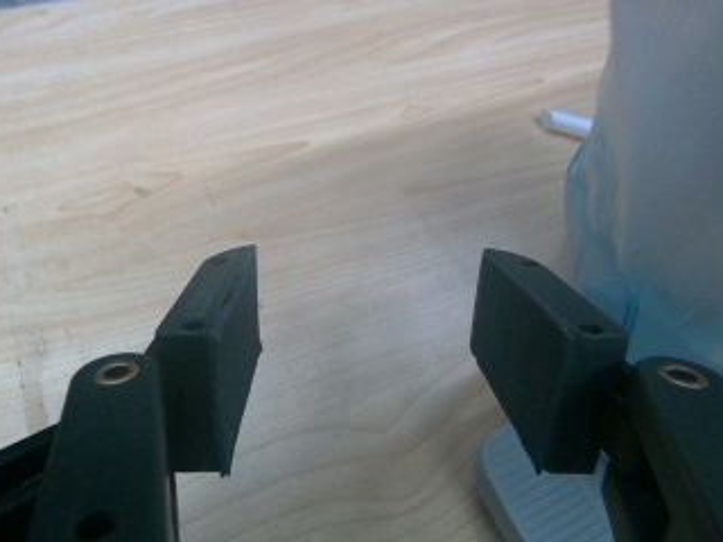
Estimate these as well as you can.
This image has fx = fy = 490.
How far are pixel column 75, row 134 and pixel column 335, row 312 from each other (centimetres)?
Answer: 17.8
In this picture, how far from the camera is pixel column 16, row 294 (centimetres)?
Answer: 20.1
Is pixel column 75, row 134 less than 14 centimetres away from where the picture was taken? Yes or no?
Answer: No.
